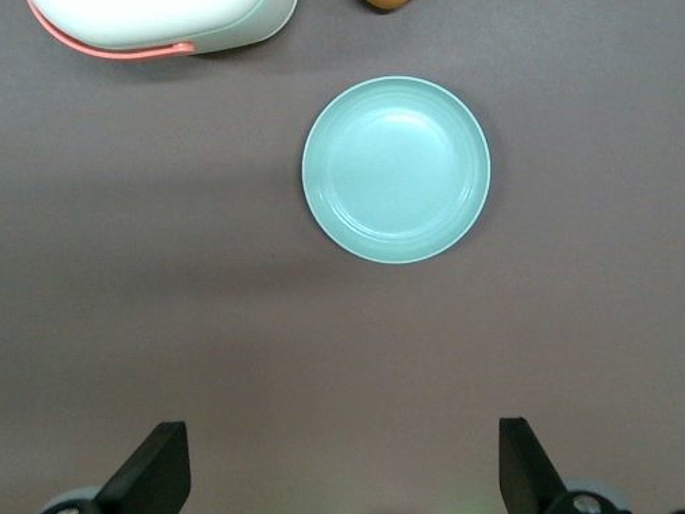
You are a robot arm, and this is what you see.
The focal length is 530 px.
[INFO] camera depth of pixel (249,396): 67.2 cm.
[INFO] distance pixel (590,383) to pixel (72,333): 63.7 cm.
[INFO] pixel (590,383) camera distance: 62.8 cm.
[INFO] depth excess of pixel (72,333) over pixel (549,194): 10.1 cm.
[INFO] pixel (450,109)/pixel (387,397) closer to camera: Pixel (450,109).
